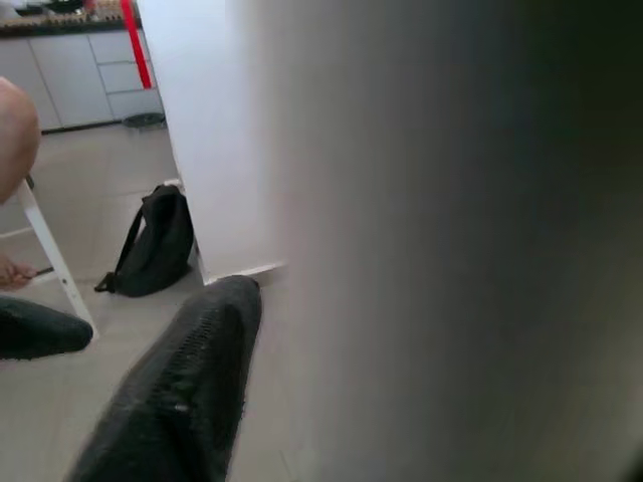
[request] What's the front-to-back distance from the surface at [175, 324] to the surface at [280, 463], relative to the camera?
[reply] 76.6 centimetres
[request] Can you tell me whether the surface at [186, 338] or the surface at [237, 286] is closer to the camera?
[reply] the surface at [186, 338]
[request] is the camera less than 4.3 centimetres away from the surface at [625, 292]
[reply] no
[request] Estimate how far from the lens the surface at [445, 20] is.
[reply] 9.8 centimetres
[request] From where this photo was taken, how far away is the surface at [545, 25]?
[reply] 8.7 centimetres
